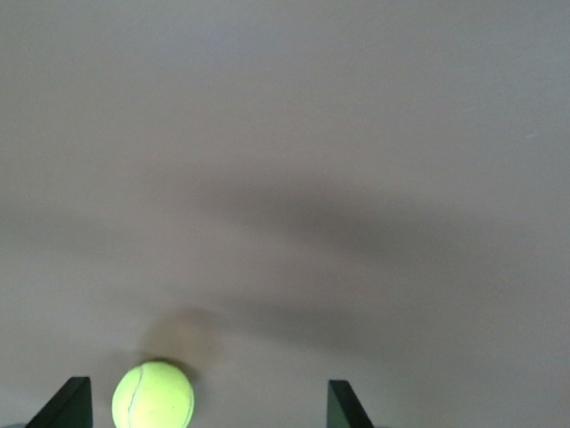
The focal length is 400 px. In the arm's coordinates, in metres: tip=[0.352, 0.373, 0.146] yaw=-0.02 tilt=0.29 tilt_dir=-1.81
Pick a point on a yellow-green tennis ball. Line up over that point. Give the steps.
Yellow-green tennis ball: at (152, 399)
Spot straight below the gripper: (236, 238)
Error right in the image ≈ -0.068 m
Error up in the image ≈ -0.124 m
Image right, in the arm's axes = (cos(yaw), sin(yaw)) = (cos(-0.02), sin(-0.02)) = (1.000, -0.020)
Image up, in the arm's axes = (-sin(yaw), cos(yaw)) = (0.020, 1.000)
Move = error right × image right + error up × image up = -0.068 × (1.000, -0.020) + (-0.124) × (0.020, 1.000) = (-0.070, -0.123) m
Target = tip + move = (0.352, 0.373) + (-0.070, -0.123) = (0.282, 0.250) m
Length of the move = √((-0.070)² + (-0.123)²) = 0.142 m
Already lined up (within 0.02 m)? 0.142 ≥ 0.02, so no
